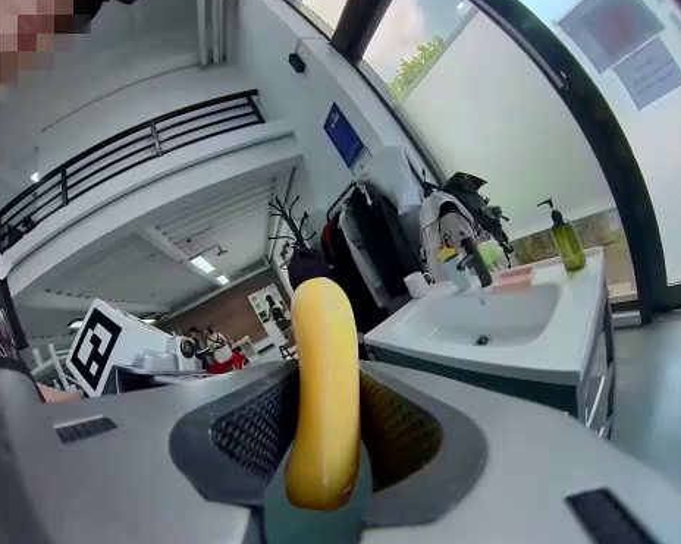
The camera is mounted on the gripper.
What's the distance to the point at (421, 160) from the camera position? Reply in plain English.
Approximately 138 cm.
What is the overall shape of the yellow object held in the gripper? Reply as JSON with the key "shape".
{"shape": "long, slightly curved and rounded at the top"}
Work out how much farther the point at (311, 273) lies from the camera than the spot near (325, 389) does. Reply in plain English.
131 cm farther.
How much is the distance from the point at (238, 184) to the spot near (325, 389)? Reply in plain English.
About 254 cm, straight-line.
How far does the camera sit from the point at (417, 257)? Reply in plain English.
Close to 124 cm.
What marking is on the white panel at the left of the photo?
It has a bold black-and-white square marker pattern, like a fiducial tag.
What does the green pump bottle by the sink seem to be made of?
It seems to be made of see-through green plastic or glass, with a black pump on top.
